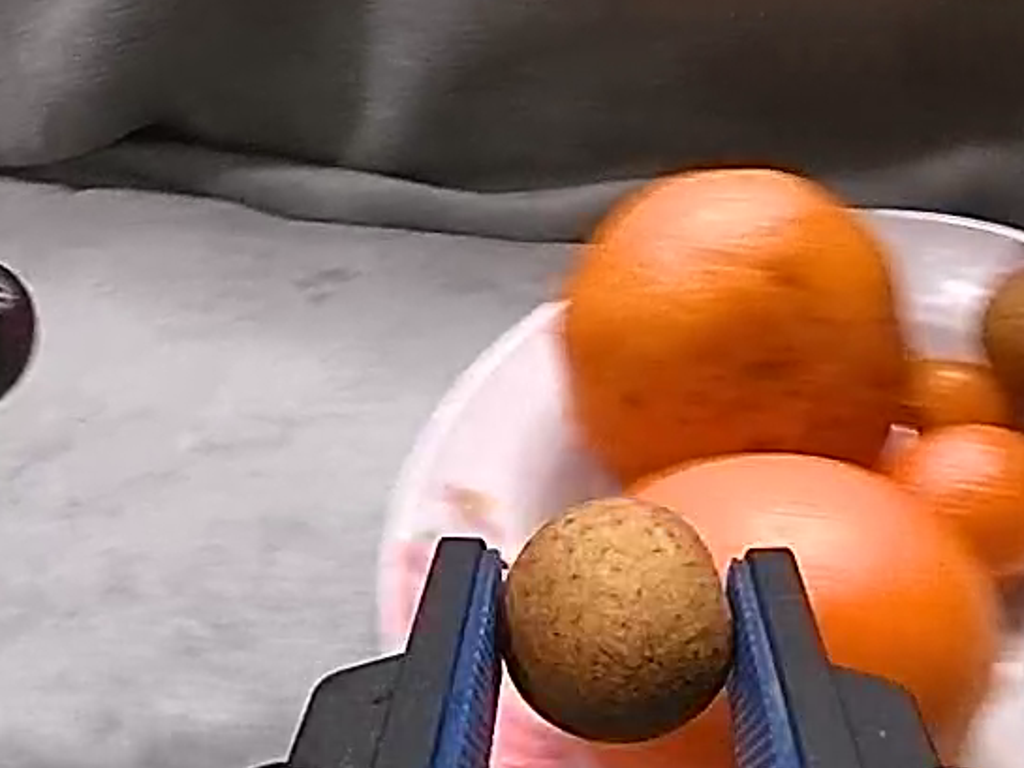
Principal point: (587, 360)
How many mm is the tan longan from the camera along each axis? The axes are x right, y down, z forward; give signed x, y, z. [2, 32, 107]
